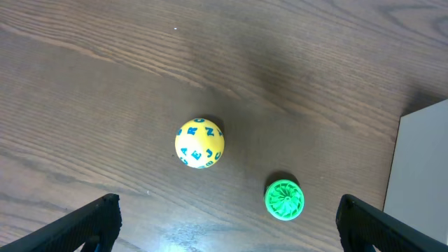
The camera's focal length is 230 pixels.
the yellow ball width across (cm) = 6.3
